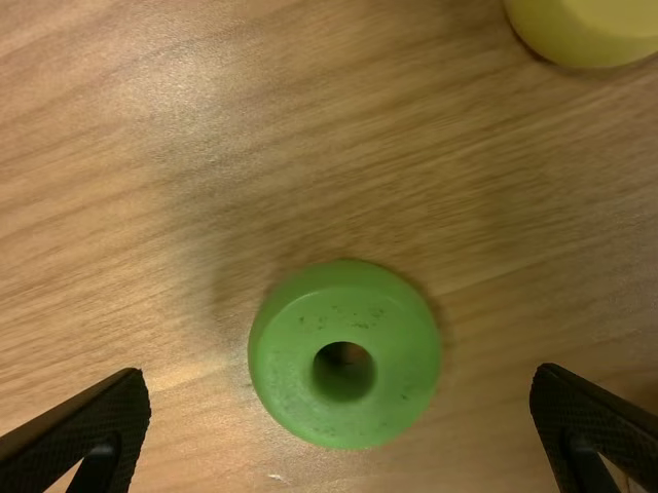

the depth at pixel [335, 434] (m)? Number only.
0.109
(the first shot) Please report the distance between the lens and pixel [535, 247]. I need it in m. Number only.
0.115
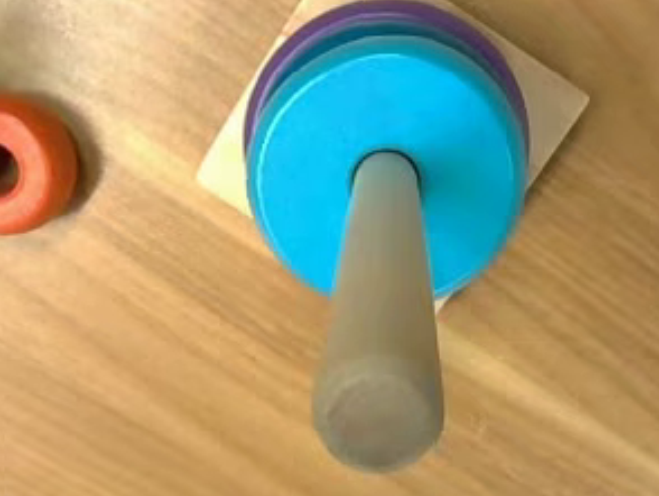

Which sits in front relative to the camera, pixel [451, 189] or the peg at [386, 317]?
peg at [386, 317]
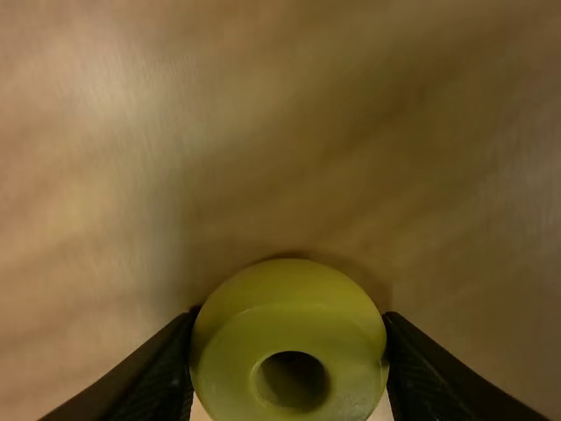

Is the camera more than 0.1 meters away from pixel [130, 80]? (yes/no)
no
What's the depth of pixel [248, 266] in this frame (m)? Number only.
0.087
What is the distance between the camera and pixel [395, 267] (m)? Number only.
0.088
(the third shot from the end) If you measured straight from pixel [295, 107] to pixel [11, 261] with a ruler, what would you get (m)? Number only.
0.098
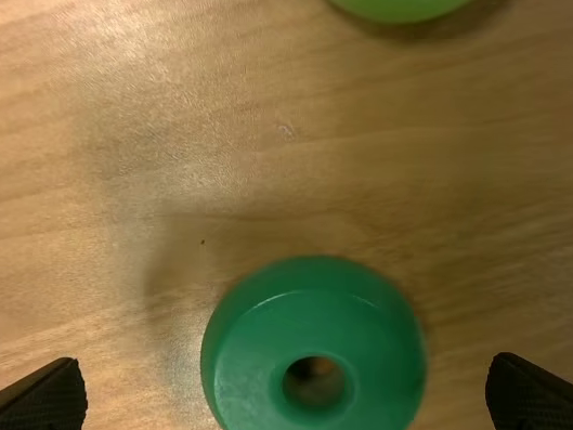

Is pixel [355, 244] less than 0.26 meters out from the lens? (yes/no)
yes
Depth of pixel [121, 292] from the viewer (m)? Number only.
0.118
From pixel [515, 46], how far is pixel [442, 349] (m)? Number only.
0.082
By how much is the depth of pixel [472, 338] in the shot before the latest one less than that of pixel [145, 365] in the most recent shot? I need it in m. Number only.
0.027
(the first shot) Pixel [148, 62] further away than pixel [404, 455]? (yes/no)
no
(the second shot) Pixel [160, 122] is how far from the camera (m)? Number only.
0.273
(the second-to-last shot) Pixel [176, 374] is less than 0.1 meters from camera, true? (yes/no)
yes
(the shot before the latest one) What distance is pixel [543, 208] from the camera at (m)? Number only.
0.084
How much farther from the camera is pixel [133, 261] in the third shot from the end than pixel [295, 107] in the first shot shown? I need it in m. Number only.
0.178
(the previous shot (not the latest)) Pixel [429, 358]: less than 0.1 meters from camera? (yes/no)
yes
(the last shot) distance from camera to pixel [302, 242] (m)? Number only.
0.115
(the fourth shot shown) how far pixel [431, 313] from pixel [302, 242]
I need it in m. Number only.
0.042
